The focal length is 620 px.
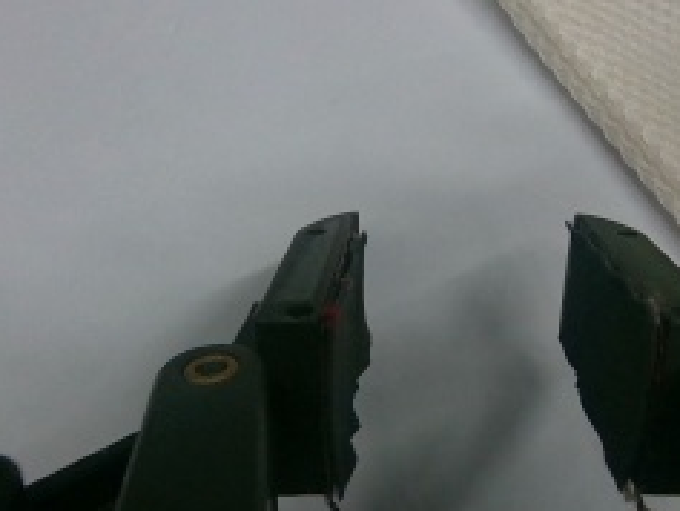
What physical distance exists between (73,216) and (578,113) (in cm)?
11.4

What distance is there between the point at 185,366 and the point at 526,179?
0.091m

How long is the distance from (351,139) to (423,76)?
2.6 cm

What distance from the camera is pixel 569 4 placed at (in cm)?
14.8

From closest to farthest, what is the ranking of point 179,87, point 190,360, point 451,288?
point 190,360 < point 451,288 < point 179,87

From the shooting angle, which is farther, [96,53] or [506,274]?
[96,53]

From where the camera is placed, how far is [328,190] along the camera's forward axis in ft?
0.440

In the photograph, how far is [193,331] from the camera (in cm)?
12.0

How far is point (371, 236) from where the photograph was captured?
0.129 m

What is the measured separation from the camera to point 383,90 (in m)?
0.147

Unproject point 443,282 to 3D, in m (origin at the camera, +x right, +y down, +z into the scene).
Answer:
(0.021, 0.005, 0.124)

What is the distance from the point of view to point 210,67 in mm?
150

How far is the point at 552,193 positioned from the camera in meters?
0.133

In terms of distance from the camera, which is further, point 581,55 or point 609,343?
point 581,55

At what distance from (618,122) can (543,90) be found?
2.0 cm

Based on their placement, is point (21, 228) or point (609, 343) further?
point (21, 228)

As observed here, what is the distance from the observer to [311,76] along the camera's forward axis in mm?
149

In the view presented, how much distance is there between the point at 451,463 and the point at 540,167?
2.68 inches

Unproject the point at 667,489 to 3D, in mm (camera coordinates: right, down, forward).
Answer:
(40, 29, 73)

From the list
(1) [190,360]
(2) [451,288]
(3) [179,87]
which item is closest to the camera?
(1) [190,360]

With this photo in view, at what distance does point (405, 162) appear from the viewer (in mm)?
137

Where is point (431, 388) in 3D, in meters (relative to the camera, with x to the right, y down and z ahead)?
(0.017, 0.025, 0.114)

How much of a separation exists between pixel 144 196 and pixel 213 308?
0.030 meters
